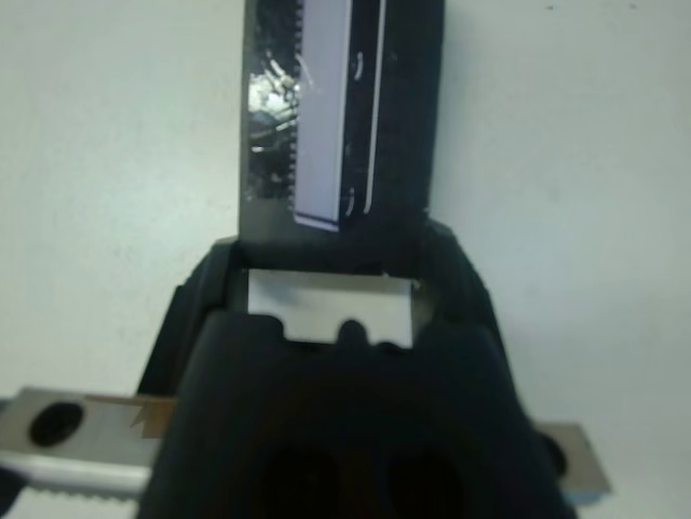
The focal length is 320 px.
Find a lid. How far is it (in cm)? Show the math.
Pixel: (336, 109)
Edge pixels: (242, 131), (433, 138)
Size in the image = √((433 − 242)² + (138 − 131)²) = 191 px
True size ≈ 5.8 cm
Distance = focal length × true size ÷ size in the image = 320 × 5.8 ÷ 191 = 9.7 cm
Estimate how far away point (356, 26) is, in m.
0.090
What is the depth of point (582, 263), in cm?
11.3
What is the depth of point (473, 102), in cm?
11.8
